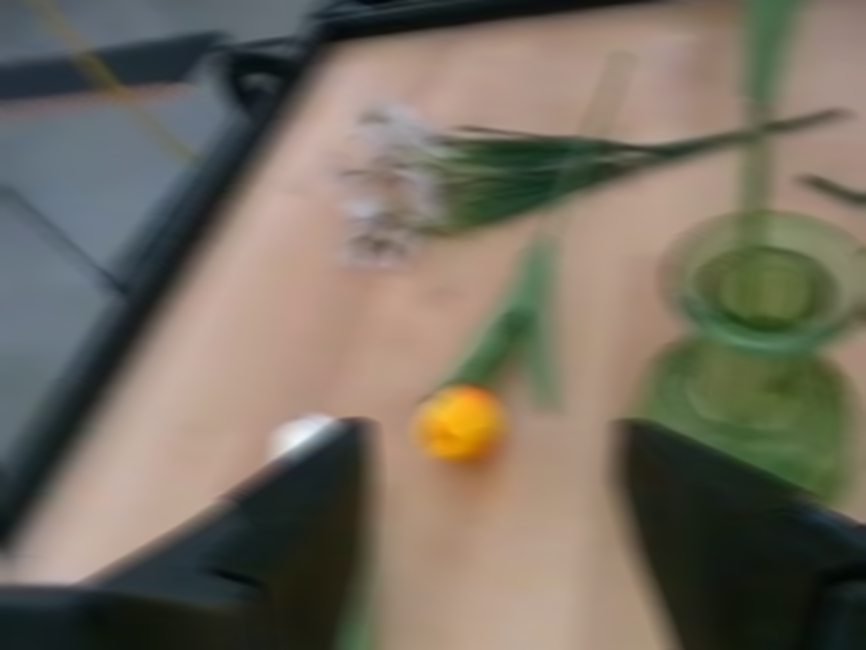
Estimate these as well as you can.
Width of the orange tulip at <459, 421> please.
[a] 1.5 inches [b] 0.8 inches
a
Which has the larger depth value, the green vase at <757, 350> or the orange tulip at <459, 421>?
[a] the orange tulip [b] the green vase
a
